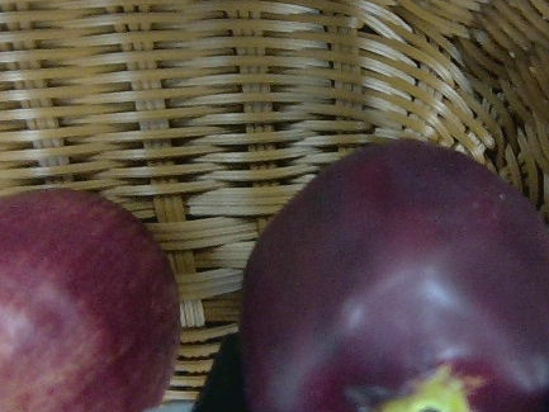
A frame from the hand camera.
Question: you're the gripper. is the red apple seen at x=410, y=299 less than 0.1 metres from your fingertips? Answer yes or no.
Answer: yes

